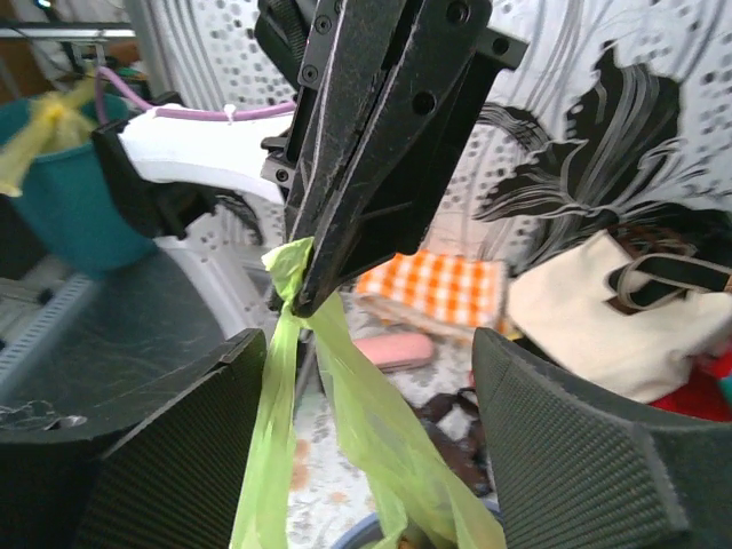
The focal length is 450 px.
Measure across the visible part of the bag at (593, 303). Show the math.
Real size ~ 28.6 cm
Endpoints: (527, 272), (697, 352)
Apparent size = sqrt((697 - 527)**2 + (352 - 272)**2) = 188 px
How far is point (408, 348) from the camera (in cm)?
76.0
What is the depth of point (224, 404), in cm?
10.9
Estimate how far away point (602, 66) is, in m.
0.58
